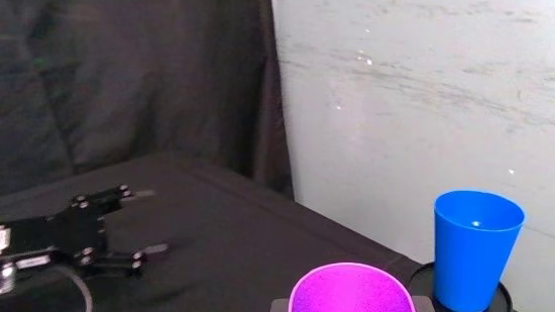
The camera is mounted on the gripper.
### narrower than 21 millimetres, the blue cup? (Y/N)
N

### Determine the length of the blue cup.
92 millimetres

### Give the depth of the blue cup relative to the camera.
269 millimetres

### Not the pixel distance, the real one: how far is the small white label located at (38, 261) from the blue cup located at (471, 240)?
367 millimetres

